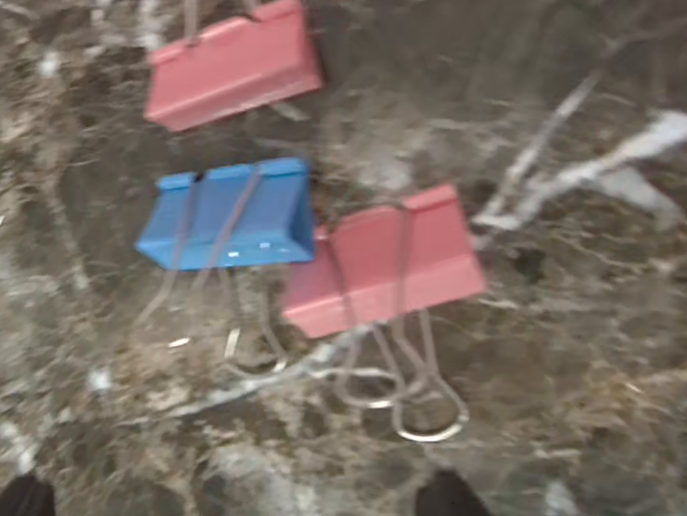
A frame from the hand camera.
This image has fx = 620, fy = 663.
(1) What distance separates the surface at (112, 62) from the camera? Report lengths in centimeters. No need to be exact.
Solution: 20 cm
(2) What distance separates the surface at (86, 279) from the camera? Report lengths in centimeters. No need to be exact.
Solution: 21 cm
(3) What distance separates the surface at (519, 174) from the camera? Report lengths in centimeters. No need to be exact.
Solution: 18 cm
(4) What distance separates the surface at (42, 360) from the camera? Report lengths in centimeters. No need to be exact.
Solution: 21 cm
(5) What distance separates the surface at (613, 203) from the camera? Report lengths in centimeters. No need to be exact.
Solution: 18 cm
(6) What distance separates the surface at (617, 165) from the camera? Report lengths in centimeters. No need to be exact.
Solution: 17 cm
